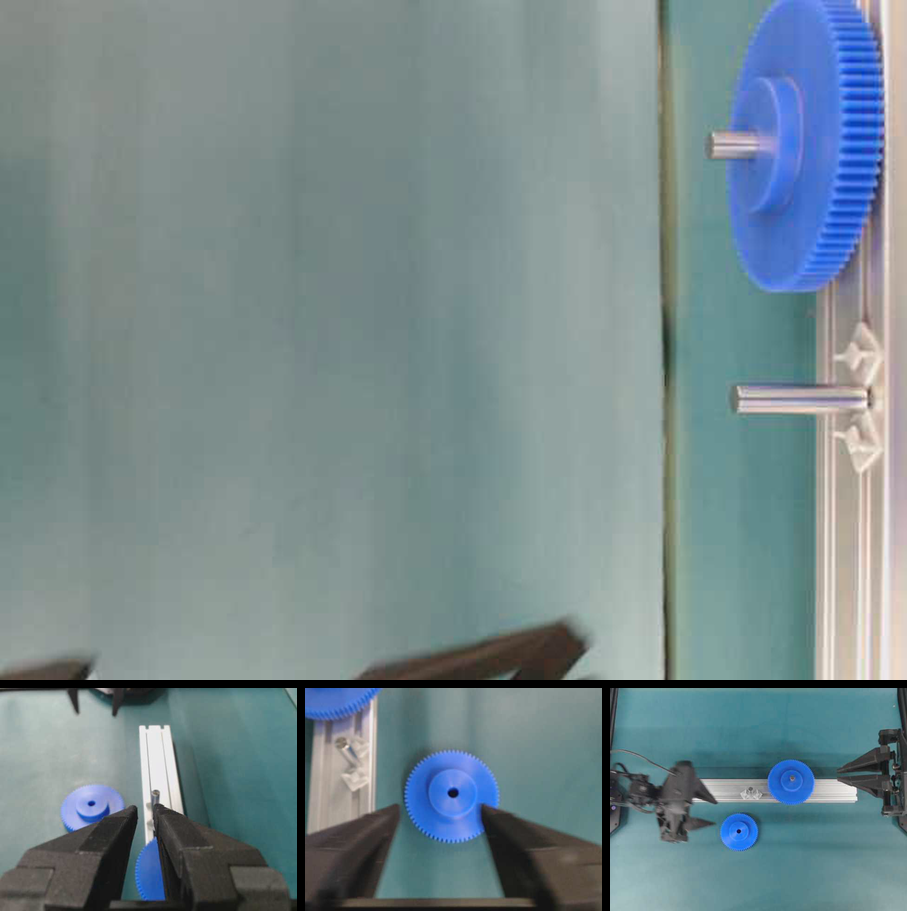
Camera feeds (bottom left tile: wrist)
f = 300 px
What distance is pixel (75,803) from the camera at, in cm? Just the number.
47
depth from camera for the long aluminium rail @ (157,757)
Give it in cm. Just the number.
54
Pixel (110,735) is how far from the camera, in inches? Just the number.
24
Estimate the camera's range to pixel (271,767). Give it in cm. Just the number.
55
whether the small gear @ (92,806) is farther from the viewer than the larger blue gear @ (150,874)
Yep
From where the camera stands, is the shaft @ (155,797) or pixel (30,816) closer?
shaft @ (155,797)
